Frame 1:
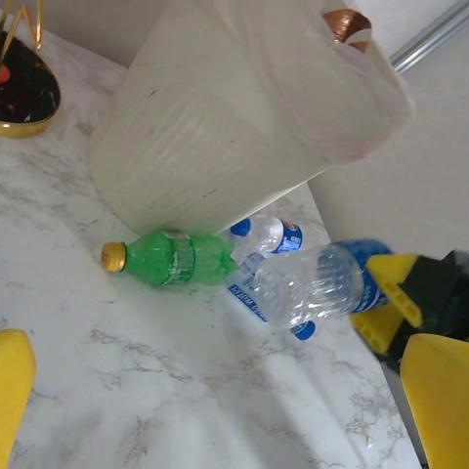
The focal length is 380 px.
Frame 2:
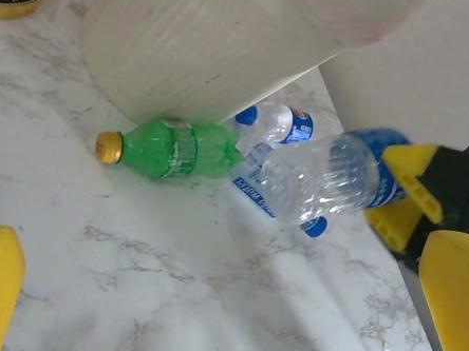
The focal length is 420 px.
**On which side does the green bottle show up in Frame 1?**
Left.

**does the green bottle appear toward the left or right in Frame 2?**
Left.

